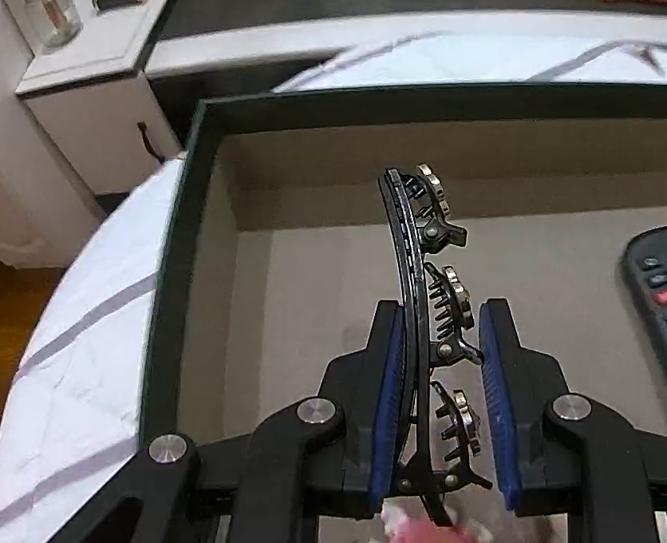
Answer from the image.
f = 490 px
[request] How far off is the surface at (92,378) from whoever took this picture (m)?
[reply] 0.19 m
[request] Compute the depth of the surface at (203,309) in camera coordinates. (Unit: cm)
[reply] 17 cm
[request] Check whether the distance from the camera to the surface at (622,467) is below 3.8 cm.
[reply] Nope
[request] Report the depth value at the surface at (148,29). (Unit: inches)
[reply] 30 in
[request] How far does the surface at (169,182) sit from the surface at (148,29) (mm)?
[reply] 699 mm
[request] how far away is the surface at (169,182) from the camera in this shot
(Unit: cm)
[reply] 23 cm
